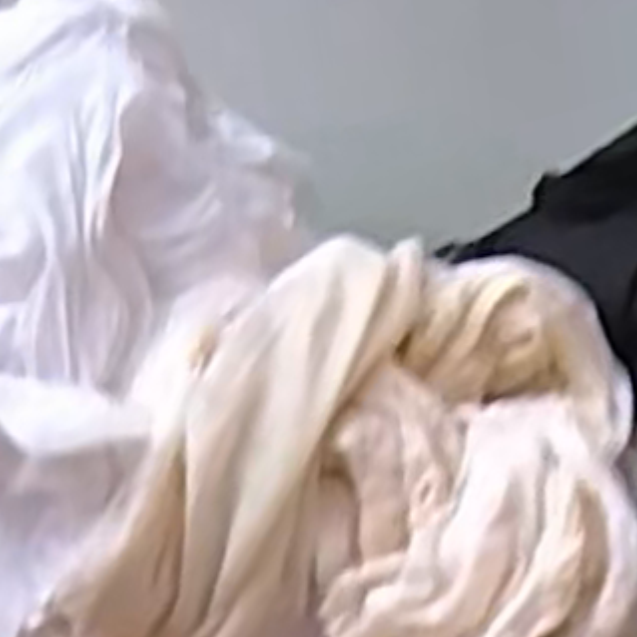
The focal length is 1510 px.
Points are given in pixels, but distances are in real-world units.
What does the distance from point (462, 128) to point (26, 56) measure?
23.8 centimetres

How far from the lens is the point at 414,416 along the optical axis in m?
0.28

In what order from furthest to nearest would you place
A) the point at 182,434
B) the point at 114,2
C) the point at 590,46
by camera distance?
the point at 590,46 → the point at 114,2 → the point at 182,434

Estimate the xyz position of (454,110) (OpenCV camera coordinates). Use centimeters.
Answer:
(4.6, -7.1, 51.6)

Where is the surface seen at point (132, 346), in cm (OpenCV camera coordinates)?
(-3.7, 0.6, 29.5)

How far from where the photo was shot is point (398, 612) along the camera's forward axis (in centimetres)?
27.8

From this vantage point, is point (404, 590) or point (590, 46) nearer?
point (404, 590)

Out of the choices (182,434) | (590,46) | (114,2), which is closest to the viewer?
(182,434)

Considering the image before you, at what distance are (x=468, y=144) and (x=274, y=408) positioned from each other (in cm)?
26.3

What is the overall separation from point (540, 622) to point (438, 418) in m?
0.04

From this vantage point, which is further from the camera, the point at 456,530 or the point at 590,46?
the point at 590,46

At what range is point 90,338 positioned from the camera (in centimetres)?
29.2

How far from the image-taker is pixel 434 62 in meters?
0.51

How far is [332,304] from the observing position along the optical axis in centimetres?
28.0

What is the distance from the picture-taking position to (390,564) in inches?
10.97

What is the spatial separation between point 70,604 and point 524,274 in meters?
0.11

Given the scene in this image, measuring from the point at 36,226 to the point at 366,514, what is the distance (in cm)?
8.2

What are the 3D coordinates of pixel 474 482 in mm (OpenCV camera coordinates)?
(28, 30, 278)

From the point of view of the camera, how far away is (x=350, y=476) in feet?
0.91

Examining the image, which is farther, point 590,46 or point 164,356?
point 590,46

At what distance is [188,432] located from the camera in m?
0.27

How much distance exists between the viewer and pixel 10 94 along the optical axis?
0.984ft

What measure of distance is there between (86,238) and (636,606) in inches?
4.80
